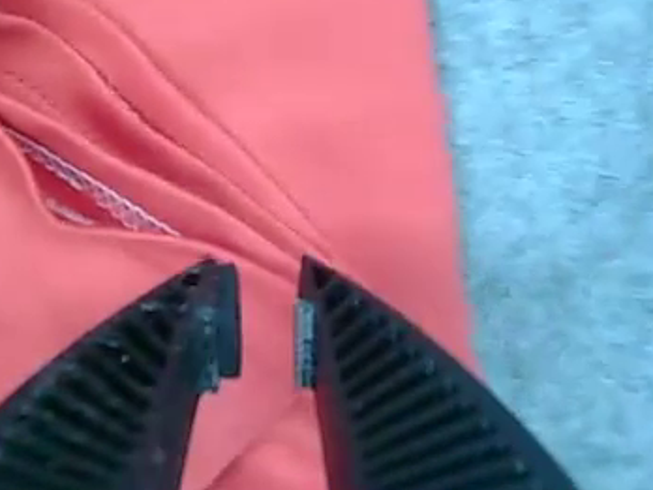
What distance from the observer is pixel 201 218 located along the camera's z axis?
0.158m

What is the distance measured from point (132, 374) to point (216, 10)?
75 mm

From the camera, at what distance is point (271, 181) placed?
16.5 centimetres

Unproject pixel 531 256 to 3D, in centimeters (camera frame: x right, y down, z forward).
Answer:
(4.6, 0.2, 19.5)

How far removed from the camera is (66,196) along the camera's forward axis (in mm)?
150

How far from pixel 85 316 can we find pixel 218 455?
1.54 inches

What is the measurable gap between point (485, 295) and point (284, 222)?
2.23 inches

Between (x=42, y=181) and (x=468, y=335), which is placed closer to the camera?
(x=42, y=181)

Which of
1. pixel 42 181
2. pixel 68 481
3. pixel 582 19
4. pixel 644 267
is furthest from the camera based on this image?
pixel 644 267

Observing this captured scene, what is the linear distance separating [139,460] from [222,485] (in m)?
0.098

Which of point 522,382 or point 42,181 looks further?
point 522,382

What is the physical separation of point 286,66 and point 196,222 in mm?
34

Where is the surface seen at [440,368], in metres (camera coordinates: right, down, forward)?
(0.015, 0.016, 0.112)

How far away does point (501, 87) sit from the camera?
0.175 meters

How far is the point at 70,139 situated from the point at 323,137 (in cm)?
4.8

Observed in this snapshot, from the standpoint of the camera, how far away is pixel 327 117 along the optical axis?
0.534 feet

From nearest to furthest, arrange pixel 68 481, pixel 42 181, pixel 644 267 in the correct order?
pixel 68 481 < pixel 42 181 < pixel 644 267

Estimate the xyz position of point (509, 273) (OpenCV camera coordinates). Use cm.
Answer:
(4.2, 0.6, 19.7)

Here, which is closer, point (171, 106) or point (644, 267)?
point (171, 106)

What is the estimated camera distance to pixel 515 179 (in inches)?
7.31

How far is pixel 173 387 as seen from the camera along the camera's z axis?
0.358 feet

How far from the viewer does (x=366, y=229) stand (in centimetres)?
17.3

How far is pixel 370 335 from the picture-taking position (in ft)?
0.392
